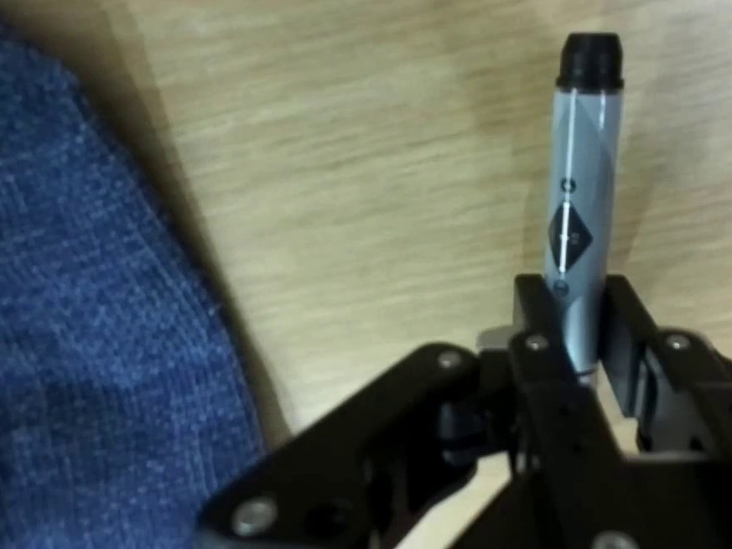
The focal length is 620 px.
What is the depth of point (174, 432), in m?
0.191
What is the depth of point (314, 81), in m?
0.163
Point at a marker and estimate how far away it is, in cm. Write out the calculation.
Location: (589, 80)
Opposite edges: (548, 201), (612, 205)
Size in pixels = √((612 − 548)² + (205 − 201)²) = 64 px
Actual size ≈ 1.5 cm
Distance from the camera = focal length × actual size ÷ size in pixels = 620 × 1.5 ÷ 64 = 14.5 cm
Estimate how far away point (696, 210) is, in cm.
17.8
